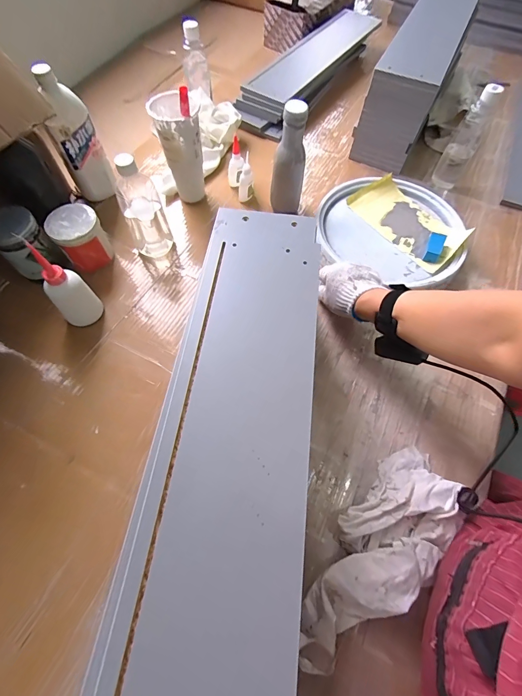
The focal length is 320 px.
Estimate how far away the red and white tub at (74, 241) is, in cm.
58.4
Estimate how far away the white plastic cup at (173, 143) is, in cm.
63.0
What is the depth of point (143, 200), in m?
0.531
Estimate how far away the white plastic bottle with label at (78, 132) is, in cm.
59.9
